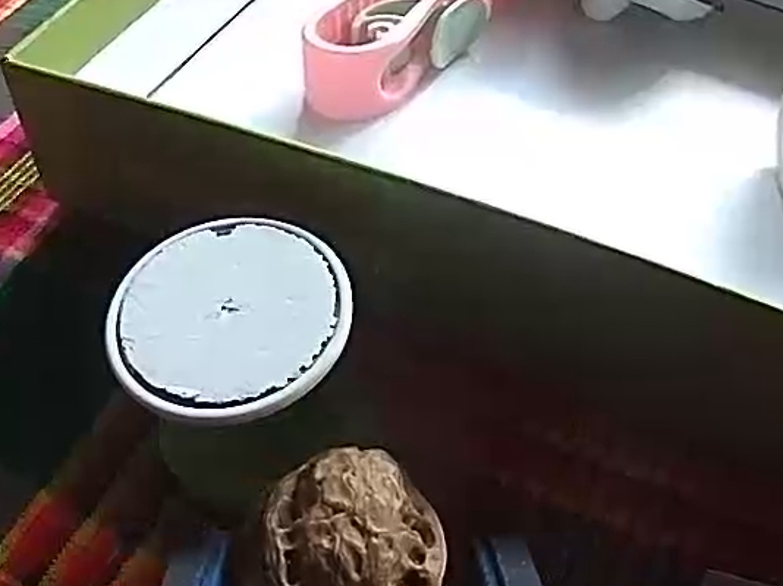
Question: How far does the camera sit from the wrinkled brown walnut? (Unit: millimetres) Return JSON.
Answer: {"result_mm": 106}

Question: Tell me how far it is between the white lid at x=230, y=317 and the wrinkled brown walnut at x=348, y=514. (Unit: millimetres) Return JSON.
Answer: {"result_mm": 31}

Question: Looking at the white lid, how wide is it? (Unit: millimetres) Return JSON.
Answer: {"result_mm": 34}

